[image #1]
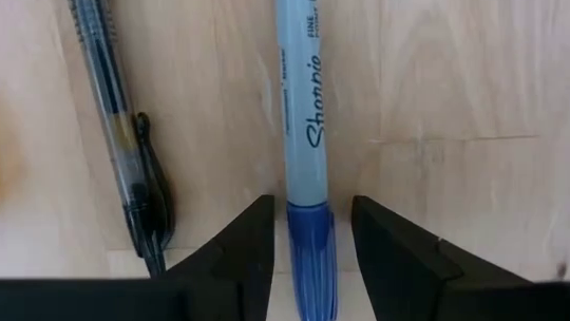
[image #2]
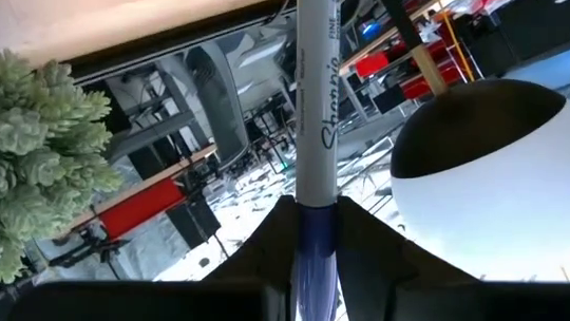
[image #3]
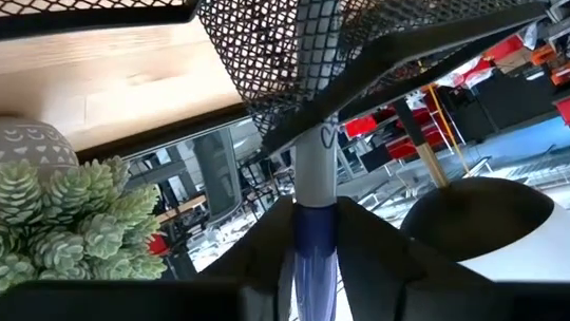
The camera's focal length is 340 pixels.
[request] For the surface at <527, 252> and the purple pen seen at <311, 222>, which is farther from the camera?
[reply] the surface at <527, 252>
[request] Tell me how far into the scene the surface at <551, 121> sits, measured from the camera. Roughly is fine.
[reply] approximately 3819mm
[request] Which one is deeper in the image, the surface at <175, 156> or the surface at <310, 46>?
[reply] the surface at <175, 156>
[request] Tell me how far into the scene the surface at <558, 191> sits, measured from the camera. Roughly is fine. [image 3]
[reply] approximately 3987mm
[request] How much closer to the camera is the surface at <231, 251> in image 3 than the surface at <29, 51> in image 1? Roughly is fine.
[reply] 22mm
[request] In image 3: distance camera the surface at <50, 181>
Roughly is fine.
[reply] approximately 168mm
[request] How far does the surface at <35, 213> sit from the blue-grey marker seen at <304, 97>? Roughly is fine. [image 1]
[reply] approximately 93mm
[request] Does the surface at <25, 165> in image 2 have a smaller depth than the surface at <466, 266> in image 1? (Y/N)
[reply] N
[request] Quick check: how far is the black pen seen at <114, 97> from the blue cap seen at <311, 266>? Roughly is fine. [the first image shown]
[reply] approximately 71mm
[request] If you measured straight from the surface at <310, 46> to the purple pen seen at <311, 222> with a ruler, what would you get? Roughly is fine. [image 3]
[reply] approximately 46mm
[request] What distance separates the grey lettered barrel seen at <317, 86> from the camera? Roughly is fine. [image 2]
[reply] approximately 92mm
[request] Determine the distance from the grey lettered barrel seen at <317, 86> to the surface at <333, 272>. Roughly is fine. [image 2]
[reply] approximately 54mm
